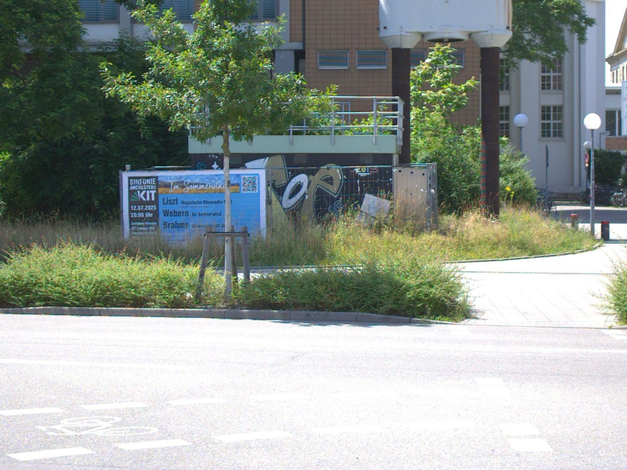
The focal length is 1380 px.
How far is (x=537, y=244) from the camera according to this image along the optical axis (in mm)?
30087

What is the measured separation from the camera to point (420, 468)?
8.46m

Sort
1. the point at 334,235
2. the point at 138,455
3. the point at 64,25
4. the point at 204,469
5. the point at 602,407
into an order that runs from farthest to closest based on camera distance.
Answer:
the point at 64,25
the point at 334,235
the point at 602,407
the point at 138,455
the point at 204,469

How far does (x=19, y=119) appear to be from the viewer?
106 ft

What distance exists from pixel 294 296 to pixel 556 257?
427 inches

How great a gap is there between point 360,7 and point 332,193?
93.5ft

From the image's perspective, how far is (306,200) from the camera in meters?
31.3

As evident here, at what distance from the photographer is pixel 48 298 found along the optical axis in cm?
2146

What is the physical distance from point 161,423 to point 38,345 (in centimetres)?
652

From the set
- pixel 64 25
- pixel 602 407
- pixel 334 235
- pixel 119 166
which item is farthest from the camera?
pixel 119 166

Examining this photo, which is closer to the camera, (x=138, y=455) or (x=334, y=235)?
(x=138, y=455)

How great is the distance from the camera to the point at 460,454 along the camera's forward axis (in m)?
8.99

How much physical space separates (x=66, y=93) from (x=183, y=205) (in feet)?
15.2

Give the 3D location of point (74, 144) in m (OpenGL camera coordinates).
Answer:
(-6.80, 2.56, -39.11)

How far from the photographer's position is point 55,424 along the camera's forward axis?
10190 millimetres

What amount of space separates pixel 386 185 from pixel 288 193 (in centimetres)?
223

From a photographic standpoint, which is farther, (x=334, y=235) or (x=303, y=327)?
(x=334, y=235)

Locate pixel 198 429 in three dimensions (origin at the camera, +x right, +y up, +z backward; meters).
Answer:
(-0.83, -1.39, -9.94)

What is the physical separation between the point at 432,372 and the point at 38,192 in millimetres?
28460

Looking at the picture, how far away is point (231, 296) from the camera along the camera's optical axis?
21161mm

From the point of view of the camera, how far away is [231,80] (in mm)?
20614

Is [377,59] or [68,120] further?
[377,59]

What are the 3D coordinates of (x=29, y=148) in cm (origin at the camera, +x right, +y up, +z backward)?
(-804, 244, -3899)
